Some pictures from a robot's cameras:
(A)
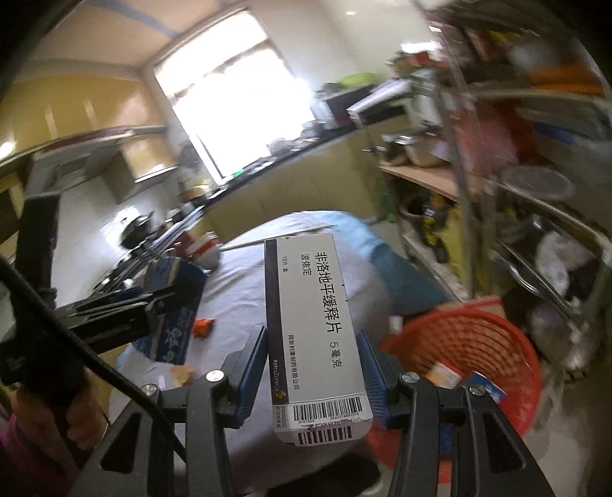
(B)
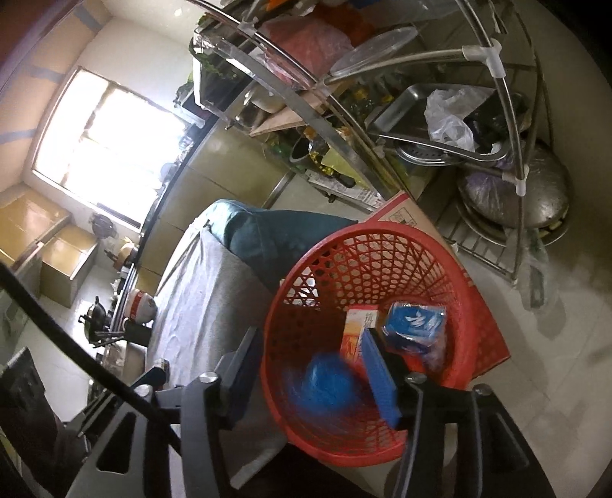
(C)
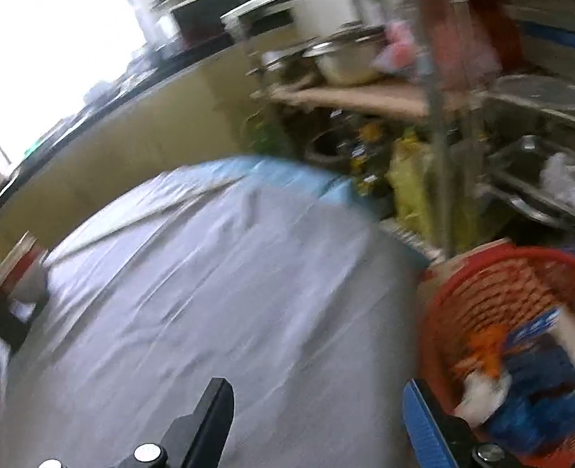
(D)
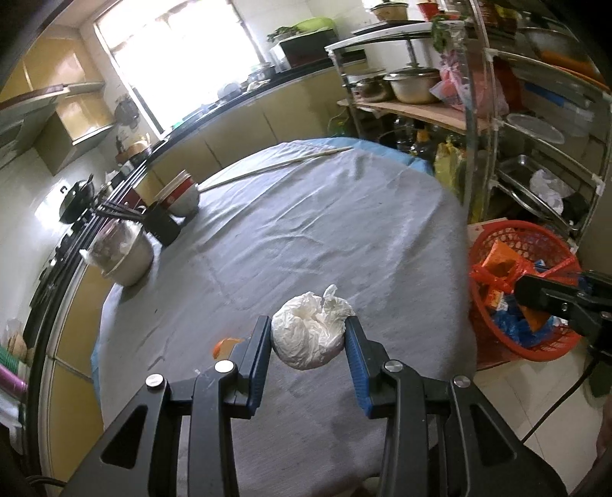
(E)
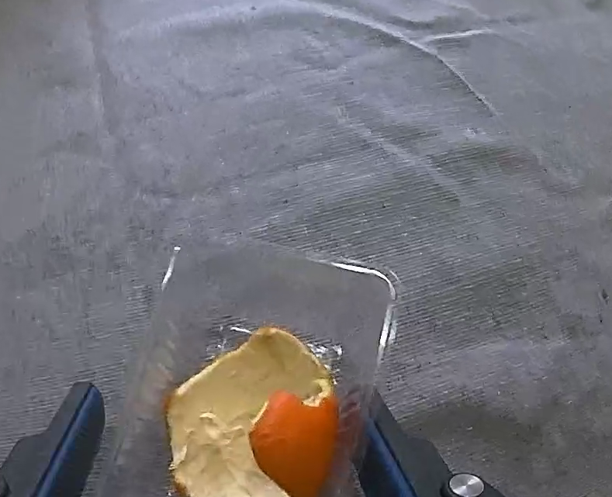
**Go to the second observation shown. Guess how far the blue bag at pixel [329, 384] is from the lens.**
249 mm

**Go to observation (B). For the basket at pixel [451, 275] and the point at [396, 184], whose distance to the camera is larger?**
the point at [396, 184]

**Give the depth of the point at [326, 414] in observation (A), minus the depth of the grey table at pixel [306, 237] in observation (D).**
-270 mm

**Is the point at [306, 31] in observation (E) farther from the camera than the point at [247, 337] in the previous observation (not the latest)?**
no

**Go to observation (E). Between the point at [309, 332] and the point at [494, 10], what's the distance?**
206 mm

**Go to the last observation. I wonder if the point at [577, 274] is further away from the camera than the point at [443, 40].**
no

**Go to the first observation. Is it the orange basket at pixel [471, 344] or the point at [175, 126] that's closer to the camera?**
the orange basket at pixel [471, 344]

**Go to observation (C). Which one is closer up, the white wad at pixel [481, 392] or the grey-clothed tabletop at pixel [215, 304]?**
the white wad

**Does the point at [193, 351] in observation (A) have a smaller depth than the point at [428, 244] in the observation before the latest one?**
no

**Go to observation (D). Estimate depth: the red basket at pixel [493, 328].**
210 mm

